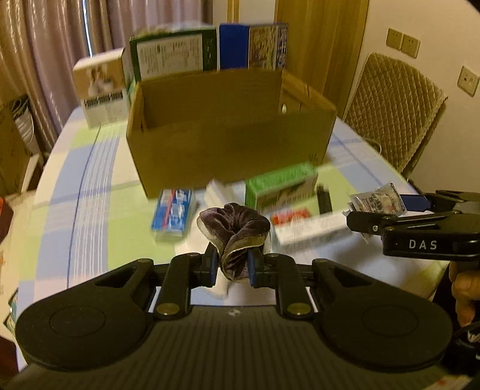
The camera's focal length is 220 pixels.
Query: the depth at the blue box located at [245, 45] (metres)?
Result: 0.489 metres
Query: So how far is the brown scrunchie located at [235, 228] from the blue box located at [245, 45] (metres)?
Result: 0.525 metres
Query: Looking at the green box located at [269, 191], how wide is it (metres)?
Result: 0.056 metres
